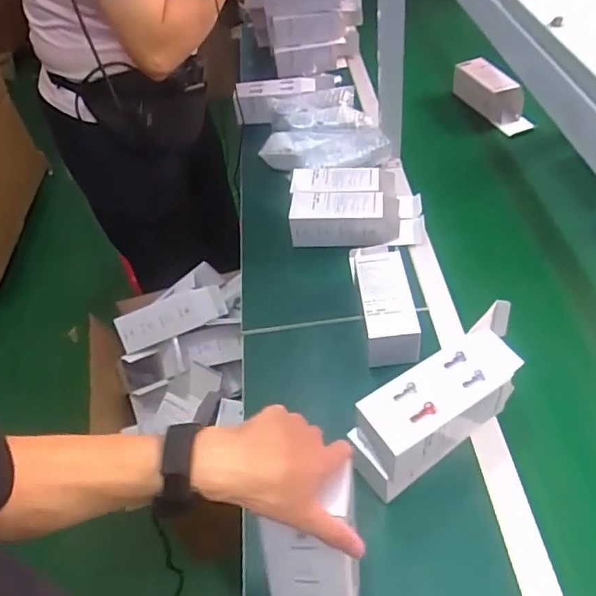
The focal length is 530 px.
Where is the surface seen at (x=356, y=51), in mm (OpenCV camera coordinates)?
(165, -693, 1456)

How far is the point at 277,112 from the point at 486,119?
1.601 ft

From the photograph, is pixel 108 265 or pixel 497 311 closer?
pixel 497 311

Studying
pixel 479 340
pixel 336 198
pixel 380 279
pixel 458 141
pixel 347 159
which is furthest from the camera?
pixel 458 141

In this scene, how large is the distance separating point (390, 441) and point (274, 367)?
346mm

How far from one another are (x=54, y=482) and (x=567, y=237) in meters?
0.90

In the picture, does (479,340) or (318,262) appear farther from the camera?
(318,262)

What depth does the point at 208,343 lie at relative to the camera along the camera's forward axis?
1041 mm

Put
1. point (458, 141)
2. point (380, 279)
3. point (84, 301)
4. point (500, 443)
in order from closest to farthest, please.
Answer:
1. point (500, 443)
2. point (380, 279)
3. point (458, 141)
4. point (84, 301)

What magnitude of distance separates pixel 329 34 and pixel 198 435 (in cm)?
131.1

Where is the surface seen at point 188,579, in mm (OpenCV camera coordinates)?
(-211, 545, 1068)

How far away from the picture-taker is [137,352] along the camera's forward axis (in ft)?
3.31

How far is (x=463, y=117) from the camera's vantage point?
1244 millimetres

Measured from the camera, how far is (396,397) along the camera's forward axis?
0.58 meters

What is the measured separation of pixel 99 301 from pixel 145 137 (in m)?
1.20

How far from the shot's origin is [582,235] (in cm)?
93.3

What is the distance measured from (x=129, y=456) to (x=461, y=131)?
3.604ft

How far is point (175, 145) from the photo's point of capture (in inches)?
43.46

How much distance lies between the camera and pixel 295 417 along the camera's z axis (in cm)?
45.2

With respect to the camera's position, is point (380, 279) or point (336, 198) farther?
point (336, 198)

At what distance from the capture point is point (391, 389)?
1.925ft

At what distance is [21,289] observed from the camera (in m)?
2.18

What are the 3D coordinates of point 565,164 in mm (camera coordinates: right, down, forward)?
(522, -259, 1002)
